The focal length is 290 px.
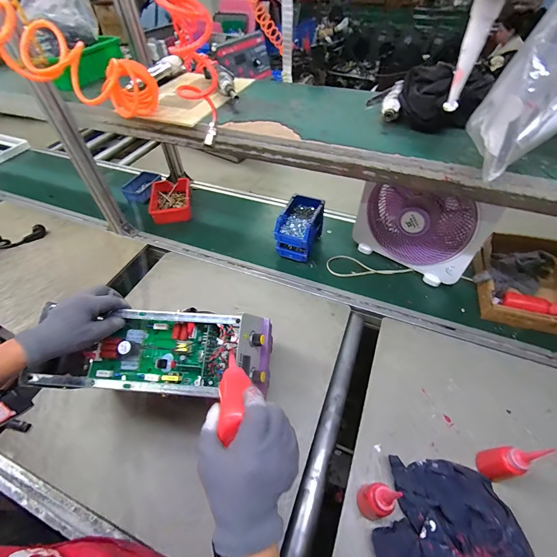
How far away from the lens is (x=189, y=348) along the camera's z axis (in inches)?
18.42

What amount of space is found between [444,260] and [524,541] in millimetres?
555

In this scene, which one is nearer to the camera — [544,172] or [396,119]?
[544,172]

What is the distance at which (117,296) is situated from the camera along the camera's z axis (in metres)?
0.468

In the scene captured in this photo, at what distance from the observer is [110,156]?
1.423 metres

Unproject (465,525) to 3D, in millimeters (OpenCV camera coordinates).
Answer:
(305, 404, 473)

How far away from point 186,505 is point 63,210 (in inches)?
41.75

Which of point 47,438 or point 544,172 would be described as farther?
point 47,438

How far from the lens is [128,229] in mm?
960

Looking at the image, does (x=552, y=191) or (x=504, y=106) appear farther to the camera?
(x=552, y=191)

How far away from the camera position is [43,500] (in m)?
0.530

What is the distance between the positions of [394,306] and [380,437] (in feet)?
1.092

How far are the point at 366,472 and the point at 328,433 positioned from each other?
0.095 metres

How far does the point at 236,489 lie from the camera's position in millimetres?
270

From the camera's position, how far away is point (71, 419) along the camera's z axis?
61.2 cm

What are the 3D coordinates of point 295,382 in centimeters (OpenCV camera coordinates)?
(3.7, 23.5, 65.3)

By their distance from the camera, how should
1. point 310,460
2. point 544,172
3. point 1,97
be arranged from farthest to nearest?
1. point 1,97
2. point 310,460
3. point 544,172

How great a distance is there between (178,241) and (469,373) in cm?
89.6

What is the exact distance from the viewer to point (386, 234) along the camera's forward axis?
0.835m

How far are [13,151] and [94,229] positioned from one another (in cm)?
70.9

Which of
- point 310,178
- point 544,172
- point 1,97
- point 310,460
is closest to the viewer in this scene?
point 544,172

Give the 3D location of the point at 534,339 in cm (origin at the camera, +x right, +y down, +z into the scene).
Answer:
(62.4, 14.9, 70.5)

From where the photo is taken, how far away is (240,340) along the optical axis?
44.9cm
